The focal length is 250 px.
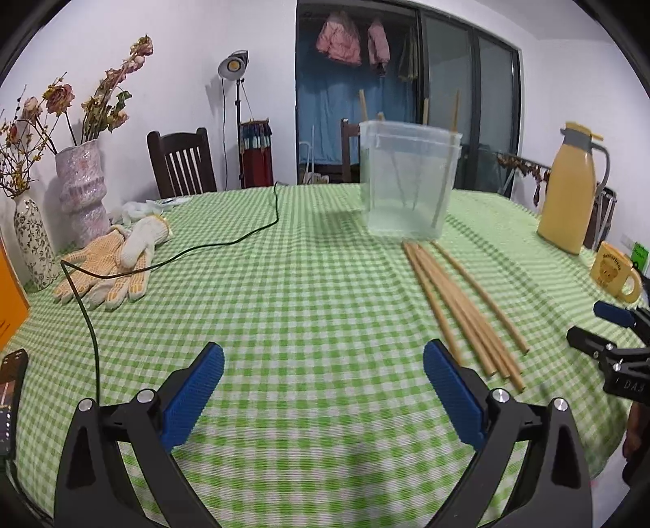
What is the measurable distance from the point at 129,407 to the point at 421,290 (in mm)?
268

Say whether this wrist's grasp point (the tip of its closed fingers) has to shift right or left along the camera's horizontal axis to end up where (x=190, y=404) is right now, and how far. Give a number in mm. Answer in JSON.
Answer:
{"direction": "left", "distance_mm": 47}

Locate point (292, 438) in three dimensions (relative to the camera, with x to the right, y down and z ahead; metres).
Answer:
(-0.018, 0.100, 0.128)

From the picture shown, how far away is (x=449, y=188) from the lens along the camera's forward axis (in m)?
0.34

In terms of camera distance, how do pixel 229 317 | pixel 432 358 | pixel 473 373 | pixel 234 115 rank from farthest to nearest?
pixel 234 115, pixel 229 317, pixel 432 358, pixel 473 373

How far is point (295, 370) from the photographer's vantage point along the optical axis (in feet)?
0.57

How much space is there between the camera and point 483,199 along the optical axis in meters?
0.65

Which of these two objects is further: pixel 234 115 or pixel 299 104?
pixel 299 104

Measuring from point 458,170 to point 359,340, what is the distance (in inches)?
103.29

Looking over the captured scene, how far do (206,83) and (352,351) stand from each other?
1.84 metres

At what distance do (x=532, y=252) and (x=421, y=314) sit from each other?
1.125 ft

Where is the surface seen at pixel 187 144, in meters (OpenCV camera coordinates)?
(-0.522, -0.503, 0.772)

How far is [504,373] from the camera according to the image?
15.3 centimetres

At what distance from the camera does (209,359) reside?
0.09 meters

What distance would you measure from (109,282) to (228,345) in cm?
21.1

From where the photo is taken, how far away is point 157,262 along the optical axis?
0.31 m

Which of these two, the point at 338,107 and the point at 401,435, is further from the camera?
the point at 338,107

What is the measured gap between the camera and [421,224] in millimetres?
368

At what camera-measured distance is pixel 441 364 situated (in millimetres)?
89

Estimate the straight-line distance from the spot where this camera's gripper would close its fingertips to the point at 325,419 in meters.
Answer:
0.06

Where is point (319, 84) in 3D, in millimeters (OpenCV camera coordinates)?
(-31, -2327, 2420)

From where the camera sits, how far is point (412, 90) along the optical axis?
2.11m

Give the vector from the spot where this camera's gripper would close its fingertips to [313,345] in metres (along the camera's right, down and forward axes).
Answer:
(-0.006, 0.023, 0.066)

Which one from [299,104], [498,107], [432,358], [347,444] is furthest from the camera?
[299,104]

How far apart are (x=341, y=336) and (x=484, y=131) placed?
106.54 inches

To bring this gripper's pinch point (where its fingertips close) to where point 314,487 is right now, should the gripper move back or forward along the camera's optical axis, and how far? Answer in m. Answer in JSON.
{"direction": "back", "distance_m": 0.031}

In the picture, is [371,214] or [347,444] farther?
[371,214]
